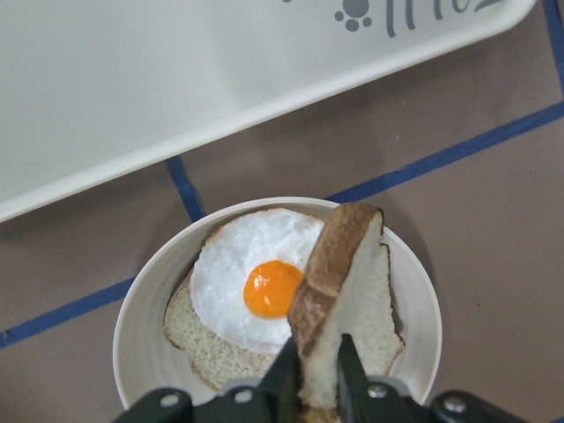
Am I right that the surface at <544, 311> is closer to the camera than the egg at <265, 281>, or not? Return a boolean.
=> false
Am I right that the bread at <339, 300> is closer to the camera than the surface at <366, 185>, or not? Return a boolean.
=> true
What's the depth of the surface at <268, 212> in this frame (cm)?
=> It's roughly 22.7 centimetres from the lens.
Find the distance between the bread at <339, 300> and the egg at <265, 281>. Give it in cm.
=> The distance is about 8.7 centimetres.
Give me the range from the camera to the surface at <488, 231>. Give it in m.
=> It's 0.271 metres away.
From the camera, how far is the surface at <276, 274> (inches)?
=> 8.9 inches, roughly.
